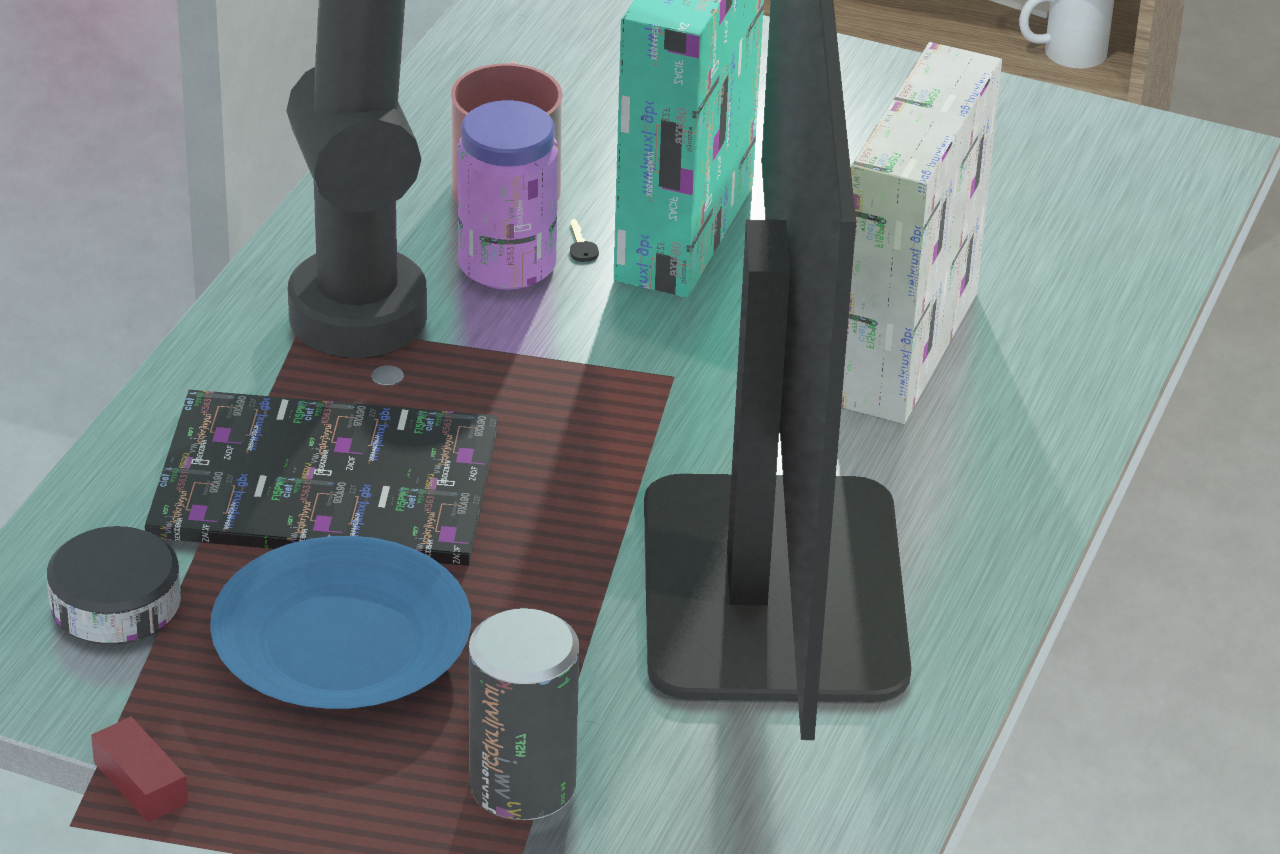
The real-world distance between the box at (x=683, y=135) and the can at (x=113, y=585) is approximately 0.54 m.
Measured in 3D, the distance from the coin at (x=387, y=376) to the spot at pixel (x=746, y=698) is 0.41 m.
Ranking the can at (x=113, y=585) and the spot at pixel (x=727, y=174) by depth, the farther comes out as the spot at pixel (x=727, y=174).
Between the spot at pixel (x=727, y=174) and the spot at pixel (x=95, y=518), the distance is 0.55 m.
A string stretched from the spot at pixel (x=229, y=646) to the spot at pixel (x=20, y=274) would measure 1.97 m.
